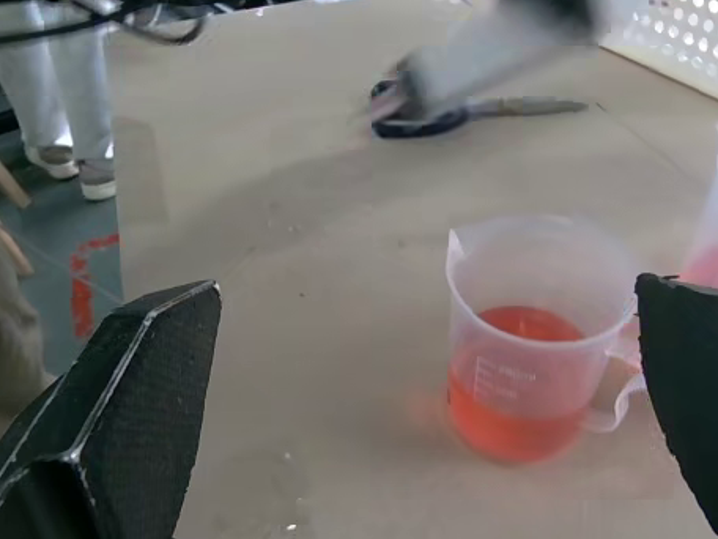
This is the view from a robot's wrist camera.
Question: Please identify which of the spot at pixel (x=364, y=158) and the spot at pixel (x=476, y=243) is nearest the camera.
Answer: the spot at pixel (x=476, y=243)

Question: How far from the camera would you say the spot at pixel (x=699, y=319) is?
Answer: 8.4 cm

Question: Camera-to-spot at pixel (x=173, y=134) range?
Answer: 51.3 cm

Question: If I'm looking through this camera, how far away is the spot at pixel (x=255, y=252)?
Answer: 40.1 cm

Question: Find the depth of the spot at pixel (x=553, y=375).
Answer: 23.7 cm

Question: What depth does the camera see the spot at pixel (x=539, y=437) at?
Answer: 26.6 cm

